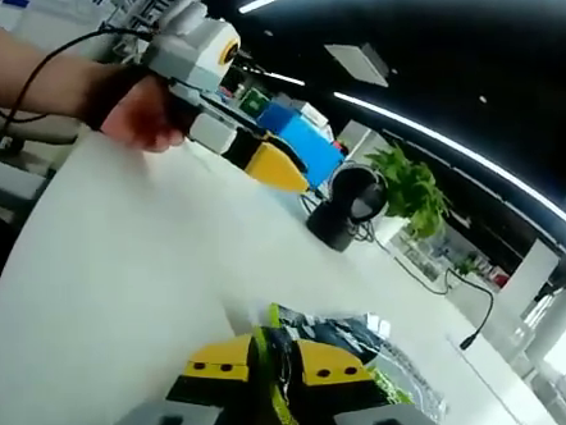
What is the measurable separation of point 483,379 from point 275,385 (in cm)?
47.0

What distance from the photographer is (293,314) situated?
0.504 feet

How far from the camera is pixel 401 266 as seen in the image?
0.741 meters

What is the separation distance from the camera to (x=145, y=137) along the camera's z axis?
22.0 cm

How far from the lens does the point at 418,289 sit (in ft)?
1.981

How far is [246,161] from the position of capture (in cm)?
20.2

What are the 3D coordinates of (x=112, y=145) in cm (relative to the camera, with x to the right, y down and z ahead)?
(-16.5, -6.4, 21.9)

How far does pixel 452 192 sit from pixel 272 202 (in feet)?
17.651

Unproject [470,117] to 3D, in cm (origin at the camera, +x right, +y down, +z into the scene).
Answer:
(253.5, -128.4, 287.2)

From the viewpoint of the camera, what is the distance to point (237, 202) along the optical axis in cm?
32.0

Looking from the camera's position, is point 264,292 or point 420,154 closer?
point 264,292

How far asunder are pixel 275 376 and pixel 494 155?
4374 millimetres

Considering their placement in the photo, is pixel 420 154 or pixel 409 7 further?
pixel 420 154

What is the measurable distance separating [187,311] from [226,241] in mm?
97

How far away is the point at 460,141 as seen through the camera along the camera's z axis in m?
3.568

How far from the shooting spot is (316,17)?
3.345 meters

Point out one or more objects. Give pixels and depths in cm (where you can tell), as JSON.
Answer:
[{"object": "packet", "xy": [374, 338]}, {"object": "white table", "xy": [118, 264], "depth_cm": 12.0}, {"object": "potted plant", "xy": [409, 190], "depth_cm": 80.4}]

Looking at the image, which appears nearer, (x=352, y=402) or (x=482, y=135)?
(x=352, y=402)
